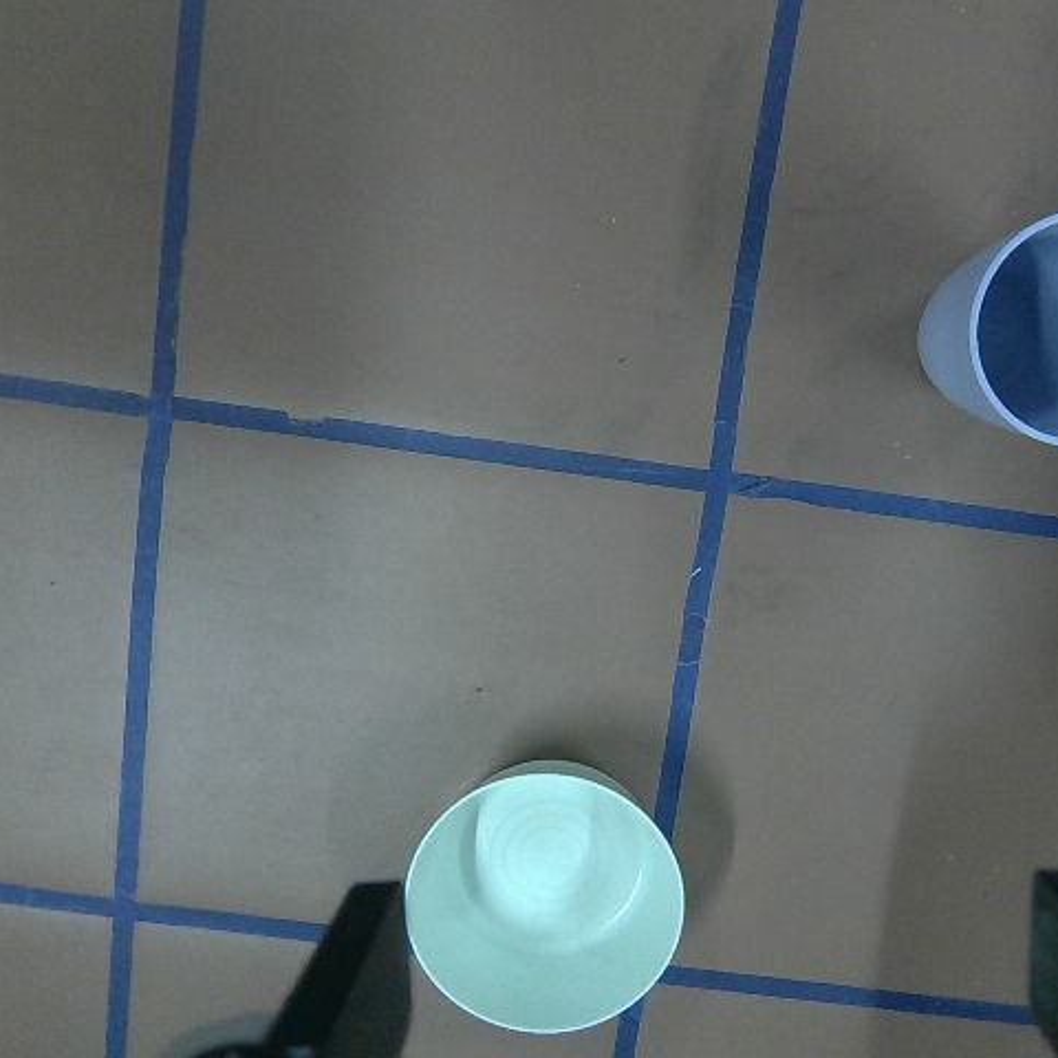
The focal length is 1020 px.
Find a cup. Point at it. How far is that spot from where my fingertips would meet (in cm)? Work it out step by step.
Where the fingertips would meet: pixel (713, 900), depth ≈ 16.0 cm
Cup: pixel (547, 898), depth ≈ 47.1 cm
Ahead = object depth − fingertip depth = 47.1 − 16.0 = 31.1 cm
Right of the fingertips ≈ -5.2 cm
Down from the fingertips ≈ 11.1 cm
Total distance = √(ahead² + right² + down²) = √(31.1² + (-5.2)² + 11.1²) = 33.4 cm
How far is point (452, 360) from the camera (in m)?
0.43
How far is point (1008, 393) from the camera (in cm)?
43.3
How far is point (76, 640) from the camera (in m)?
0.45
